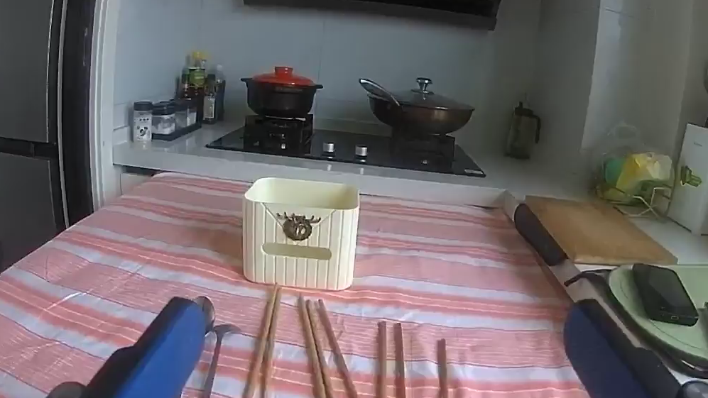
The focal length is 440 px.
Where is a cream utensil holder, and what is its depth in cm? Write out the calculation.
Location: (301, 225)
Endpoints: (243, 229), (356, 238)
Apparent size = √((356 − 243)² + (238 − 229)²) = 113 px
True size ≈ 15.9 cm
Distance = focal length × true size / apparent size = 440 × 15.9 / 113 = 61.9 cm
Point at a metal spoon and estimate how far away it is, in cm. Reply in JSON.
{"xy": [221, 331], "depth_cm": 47.4}
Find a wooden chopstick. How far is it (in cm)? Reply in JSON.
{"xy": [340, 360], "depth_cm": 45.9}
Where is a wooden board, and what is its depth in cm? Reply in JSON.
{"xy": [593, 232], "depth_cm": 73.7}
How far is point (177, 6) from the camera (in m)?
1.280
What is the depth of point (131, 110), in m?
1.090
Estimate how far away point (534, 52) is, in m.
1.535
